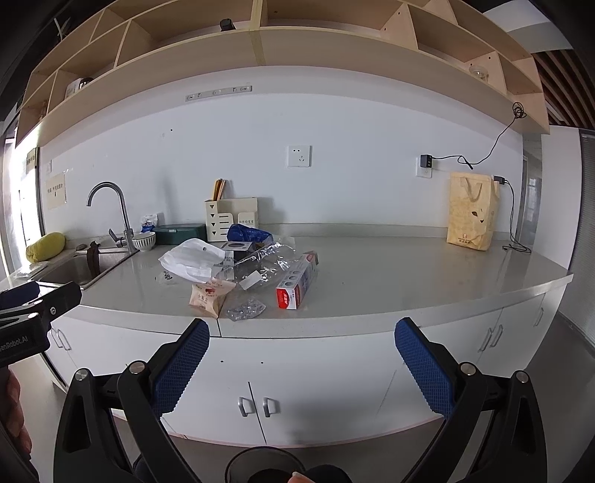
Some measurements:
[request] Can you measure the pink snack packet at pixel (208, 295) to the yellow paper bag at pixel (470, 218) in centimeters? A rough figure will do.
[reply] 105
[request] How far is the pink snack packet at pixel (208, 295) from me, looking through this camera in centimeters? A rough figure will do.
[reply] 43
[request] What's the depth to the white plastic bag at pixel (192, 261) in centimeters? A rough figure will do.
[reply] 53
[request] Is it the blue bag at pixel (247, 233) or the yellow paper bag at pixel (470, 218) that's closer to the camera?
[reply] blue bag
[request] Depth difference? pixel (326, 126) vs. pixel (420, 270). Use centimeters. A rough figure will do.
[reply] 20
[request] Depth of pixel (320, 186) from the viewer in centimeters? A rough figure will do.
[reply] 93
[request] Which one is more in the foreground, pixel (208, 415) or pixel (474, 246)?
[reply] pixel (208, 415)
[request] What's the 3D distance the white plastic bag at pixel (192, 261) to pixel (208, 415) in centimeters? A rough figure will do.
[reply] 54
